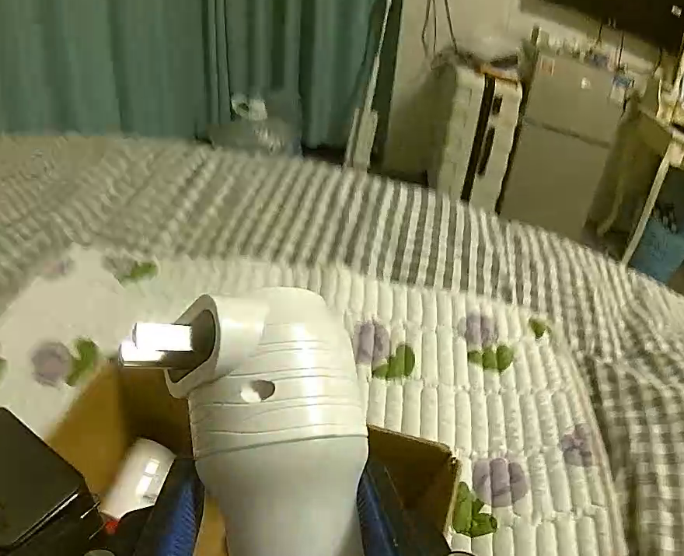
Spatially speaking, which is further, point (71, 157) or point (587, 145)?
point (587, 145)

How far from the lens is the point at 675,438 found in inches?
11.42

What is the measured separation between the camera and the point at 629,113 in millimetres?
1880

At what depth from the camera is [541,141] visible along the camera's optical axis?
5.864 feet

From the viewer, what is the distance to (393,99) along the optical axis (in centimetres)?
219.5

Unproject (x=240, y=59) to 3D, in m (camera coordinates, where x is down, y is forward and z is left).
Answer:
(-1.127, 2.230, 0.476)

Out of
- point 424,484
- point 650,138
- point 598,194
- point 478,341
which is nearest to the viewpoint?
point 424,484

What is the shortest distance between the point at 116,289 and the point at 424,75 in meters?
2.008

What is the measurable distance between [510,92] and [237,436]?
1.871 metres

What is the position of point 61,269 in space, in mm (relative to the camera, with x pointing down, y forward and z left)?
(-17, 446, 294)

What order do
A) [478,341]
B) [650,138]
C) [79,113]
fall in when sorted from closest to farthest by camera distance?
[478,341] → [79,113] → [650,138]

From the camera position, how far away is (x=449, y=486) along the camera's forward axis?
23.1 cm

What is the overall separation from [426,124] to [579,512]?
214.3cm

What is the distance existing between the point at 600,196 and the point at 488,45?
0.937 metres

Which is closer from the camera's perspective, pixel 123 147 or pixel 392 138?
pixel 123 147

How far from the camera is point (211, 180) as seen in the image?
0.605 m

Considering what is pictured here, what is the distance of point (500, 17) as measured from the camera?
6.087 ft

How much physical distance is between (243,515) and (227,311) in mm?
45

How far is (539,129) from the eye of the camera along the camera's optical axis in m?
1.758

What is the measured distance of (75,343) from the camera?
0.391m

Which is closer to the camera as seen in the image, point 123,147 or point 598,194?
point 123,147

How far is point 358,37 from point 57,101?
4.619 ft

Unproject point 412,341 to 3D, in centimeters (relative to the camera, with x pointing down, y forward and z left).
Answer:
(5.8, 43.8, -6.5)
